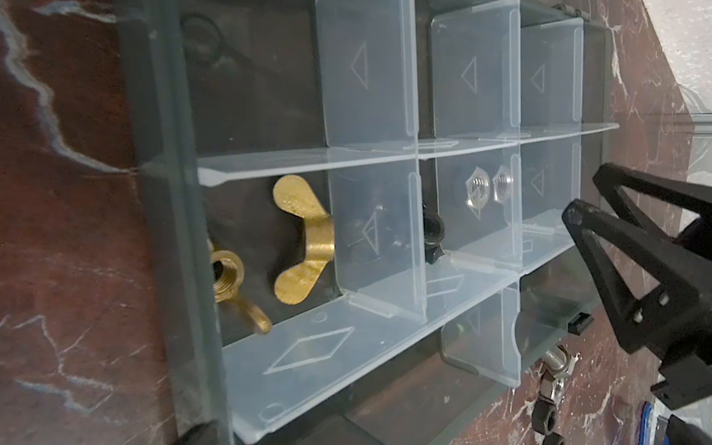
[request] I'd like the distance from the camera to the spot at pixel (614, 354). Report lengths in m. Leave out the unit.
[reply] 0.512
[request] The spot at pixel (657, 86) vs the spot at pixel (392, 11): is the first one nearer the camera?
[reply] Nope
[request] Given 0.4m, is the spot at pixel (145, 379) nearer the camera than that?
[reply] Yep
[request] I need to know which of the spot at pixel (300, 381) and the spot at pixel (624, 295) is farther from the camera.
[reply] spot at pixel (624, 295)
